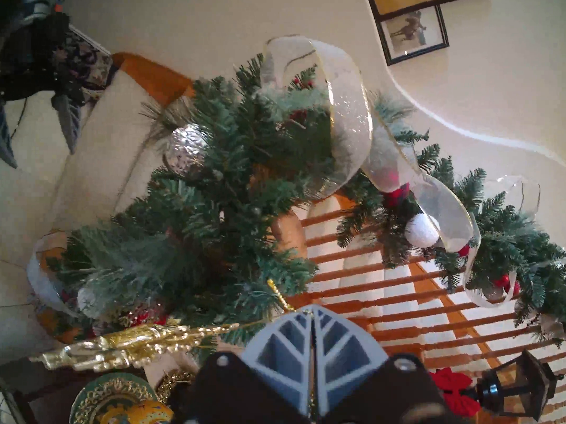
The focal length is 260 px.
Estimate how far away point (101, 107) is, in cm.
110.0
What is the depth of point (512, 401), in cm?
72.5
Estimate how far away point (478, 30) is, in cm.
115.9
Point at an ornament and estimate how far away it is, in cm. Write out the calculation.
Location: (421, 233)
Endpoints: (410, 219), (434, 243)
Apparent span = √((434 − 410)² + (243 − 219)²) = 34 px
True span ≈ 6.6 cm
Distance = focal length × true span ÷ apparent span = 260 × 6.6 ÷ 34 = 50.5 cm
